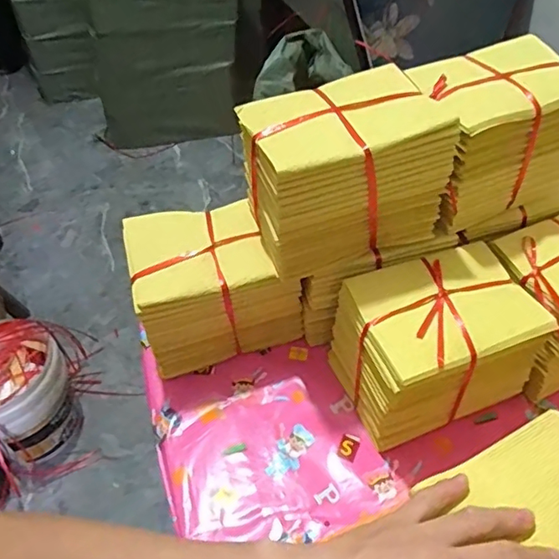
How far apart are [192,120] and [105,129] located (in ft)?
1.180

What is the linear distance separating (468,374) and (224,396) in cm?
25.3

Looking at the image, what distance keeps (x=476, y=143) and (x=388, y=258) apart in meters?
0.140

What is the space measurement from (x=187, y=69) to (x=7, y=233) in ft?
2.806

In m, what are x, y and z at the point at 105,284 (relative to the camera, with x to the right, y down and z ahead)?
(-0.522, 0.012, 1.636)

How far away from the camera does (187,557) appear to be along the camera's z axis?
0.992 feet

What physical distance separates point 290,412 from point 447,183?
280mm

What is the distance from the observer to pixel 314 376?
0.596 meters

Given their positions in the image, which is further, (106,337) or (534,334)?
(106,337)

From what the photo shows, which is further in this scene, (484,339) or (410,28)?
(410,28)

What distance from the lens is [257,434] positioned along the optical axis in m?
0.559

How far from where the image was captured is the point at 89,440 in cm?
139.0

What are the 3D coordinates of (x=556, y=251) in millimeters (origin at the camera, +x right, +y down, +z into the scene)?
(275, -28, 529)

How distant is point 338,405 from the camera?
0.575 metres

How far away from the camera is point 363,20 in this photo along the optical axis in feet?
3.507

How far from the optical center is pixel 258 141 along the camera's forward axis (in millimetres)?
450

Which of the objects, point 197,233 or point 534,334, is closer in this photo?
point 534,334

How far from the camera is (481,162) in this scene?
0.485 meters

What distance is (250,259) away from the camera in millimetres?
539

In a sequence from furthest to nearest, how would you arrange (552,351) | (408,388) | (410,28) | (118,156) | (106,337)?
(118,156) > (106,337) > (410,28) > (552,351) > (408,388)

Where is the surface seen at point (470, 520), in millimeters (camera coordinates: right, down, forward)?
(105, 132, 302)

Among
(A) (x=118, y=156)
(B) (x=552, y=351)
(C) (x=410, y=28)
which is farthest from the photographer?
(A) (x=118, y=156)

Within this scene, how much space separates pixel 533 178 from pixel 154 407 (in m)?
0.460
